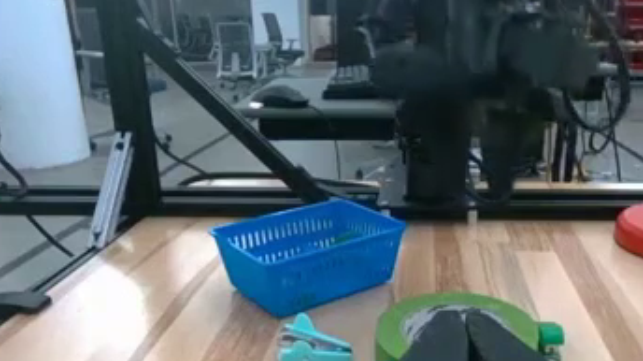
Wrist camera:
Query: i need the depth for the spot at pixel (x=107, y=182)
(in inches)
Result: 29.5 inches or so.
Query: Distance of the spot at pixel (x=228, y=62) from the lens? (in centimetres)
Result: I'd estimate 468.8 centimetres.
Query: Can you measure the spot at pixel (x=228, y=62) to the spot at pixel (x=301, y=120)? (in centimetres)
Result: Roughly 363.2 centimetres in a straight line.
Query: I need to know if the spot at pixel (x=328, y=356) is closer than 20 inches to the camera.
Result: yes
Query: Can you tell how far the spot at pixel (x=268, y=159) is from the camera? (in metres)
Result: Roughly 0.760 metres from the viewpoint.
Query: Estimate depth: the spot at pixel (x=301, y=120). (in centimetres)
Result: About 118.6 centimetres from the camera.
